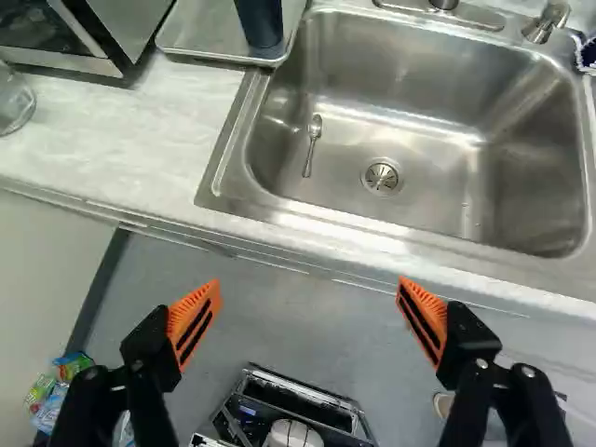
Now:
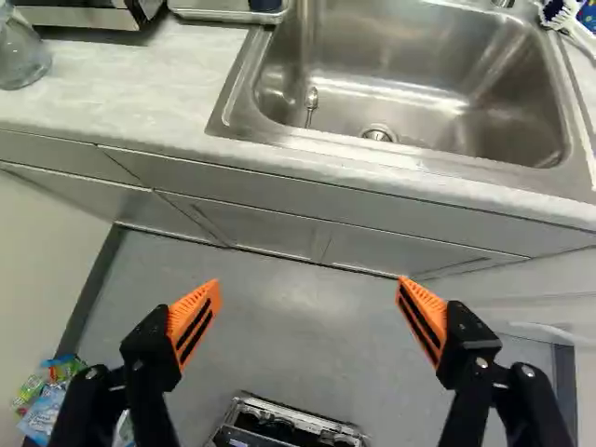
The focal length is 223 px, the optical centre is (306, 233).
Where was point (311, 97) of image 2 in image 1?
[314, 127]
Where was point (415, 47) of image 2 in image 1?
[431, 79]
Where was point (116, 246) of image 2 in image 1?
[121, 248]
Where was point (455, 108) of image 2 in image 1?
[470, 144]
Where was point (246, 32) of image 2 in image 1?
[242, 75]
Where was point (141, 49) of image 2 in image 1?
[128, 93]
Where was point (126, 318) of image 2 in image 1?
[130, 321]
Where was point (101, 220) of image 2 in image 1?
[104, 225]
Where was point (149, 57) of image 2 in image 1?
[137, 104]
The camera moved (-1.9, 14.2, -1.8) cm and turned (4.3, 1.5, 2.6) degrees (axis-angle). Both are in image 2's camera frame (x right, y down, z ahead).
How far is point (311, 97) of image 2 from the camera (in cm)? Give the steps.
In image 1: (314, 127)
Lens distortion: small
Corrected for the turn = (314, 127) rotated by (-4.3, -1.5, -2.6) degrees = (304, 147)
Parallax in y = 147 - 97 = 50 px
Pixels from centre = 147 - 233 = -86 px
Depth = (focal length * move down - pixels from centre * move ahead) / parallax = (223 * 14.2 - (-86) * (-1.8)) / 50 = (3166.6 - 154.8) / 50 = 3011.8 / 50 = 60.2 cm
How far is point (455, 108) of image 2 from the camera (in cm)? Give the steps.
In image 1: (470, 144)
Lens distortion: small
Corrected for the turn = (470, 144) rotated by (-4.3, -1.5, -2.6) degrees = (453, 157)
Parallax in y = 157 - 108 = 49 px
Pixels from centre = 157 - 233 = -76 px
Depth = (focal length * move down - pixels from centre * move ahead) / parallax = (223 * 14.2 - (-76) * (-1.8)) / 49 = (3166.6 - 136.8) / 49 = 3029.8 / 49 = 61.8 cm
